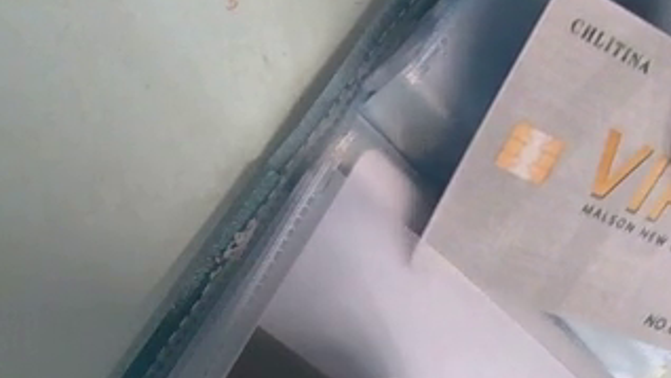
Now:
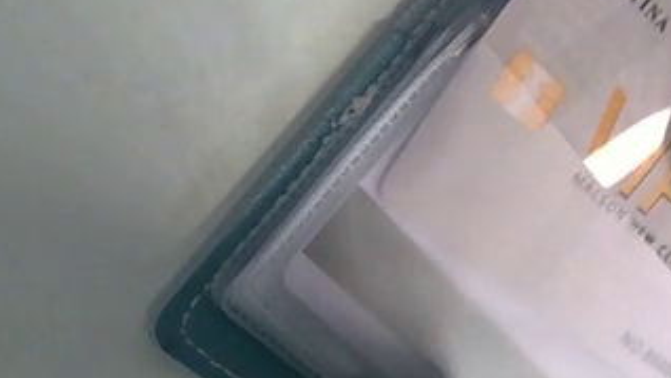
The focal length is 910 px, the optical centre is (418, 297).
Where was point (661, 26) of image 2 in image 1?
moved
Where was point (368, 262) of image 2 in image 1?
moved
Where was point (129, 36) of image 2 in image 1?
out of view
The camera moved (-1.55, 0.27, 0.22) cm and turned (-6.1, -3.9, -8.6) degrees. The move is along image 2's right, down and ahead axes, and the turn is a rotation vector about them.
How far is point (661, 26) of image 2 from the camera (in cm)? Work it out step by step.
Same point in image 1: it moved, so can't triangulate
Depth by eye ≈ 14.4 cm
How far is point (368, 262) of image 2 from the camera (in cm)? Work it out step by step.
Same point in image 1: it moved, so can't triangulate
Depth by eye ≈ 14.0 cm
